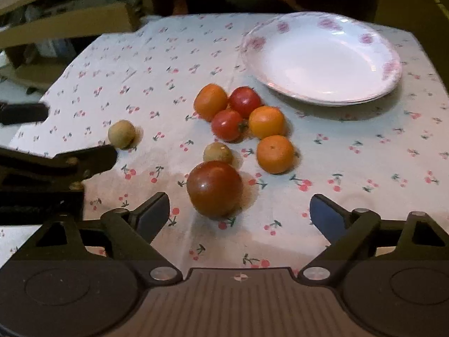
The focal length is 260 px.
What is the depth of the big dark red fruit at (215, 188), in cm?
18.7
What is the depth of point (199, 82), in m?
0.304
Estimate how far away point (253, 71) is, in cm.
25.5
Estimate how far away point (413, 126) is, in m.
0.231
